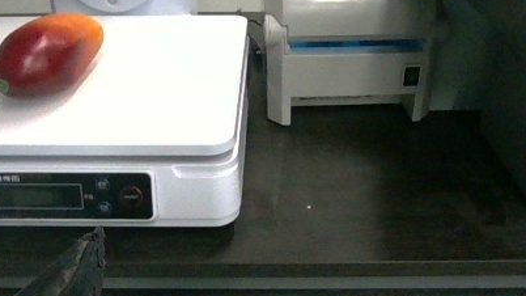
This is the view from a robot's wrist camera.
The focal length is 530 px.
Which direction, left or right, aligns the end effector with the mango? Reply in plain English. I'd say left.
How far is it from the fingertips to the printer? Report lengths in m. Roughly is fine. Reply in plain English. Distance is 0.42 m.
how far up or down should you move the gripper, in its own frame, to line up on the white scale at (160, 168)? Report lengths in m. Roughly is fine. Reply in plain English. Move the gripper 0.14 m down.
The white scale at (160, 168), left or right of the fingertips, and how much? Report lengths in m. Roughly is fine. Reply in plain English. Close to 0.09 m left.
